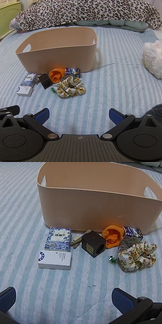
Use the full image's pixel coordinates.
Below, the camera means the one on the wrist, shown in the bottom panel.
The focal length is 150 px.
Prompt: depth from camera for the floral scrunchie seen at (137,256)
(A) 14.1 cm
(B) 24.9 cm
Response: (B)

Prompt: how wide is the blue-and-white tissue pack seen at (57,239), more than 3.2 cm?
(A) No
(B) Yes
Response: (B)

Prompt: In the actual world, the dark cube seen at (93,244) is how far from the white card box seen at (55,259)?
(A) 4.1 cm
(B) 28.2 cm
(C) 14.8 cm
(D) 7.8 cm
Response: (D)

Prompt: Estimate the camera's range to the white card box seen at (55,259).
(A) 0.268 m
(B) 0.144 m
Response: (A)

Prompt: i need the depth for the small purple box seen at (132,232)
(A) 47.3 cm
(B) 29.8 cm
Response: (B)

